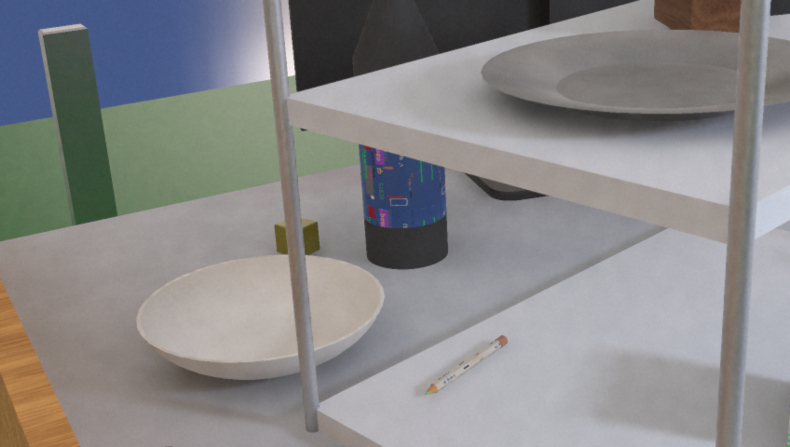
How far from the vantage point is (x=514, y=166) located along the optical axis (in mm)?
527

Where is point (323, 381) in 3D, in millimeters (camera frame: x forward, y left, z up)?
(797, 52, -116)

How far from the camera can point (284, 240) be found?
1.019 m

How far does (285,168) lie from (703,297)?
0.373 meters

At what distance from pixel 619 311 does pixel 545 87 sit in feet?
0.927

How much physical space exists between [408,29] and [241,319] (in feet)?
0.915

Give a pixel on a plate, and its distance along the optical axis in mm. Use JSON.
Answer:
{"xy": [637, 74], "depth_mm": 638}

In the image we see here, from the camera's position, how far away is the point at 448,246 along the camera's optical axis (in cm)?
102.2

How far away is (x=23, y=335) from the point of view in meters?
0.598

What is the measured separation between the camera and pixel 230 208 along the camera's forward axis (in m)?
1.155

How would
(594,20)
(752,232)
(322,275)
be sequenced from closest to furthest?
(752,232)
(594,20)
(322,275)

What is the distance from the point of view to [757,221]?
450mm

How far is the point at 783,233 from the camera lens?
3.158 ft

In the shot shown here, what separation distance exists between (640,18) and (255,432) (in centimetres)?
41.2

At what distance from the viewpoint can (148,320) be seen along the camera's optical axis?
835 mm

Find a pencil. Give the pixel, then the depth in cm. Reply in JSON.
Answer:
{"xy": [467, 365], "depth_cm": 76.0}

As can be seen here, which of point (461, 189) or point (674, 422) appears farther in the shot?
point (461, 189)

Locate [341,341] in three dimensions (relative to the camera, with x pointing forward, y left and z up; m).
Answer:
(0.771, 0.038, -0.084)

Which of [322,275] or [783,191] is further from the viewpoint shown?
[322,275]
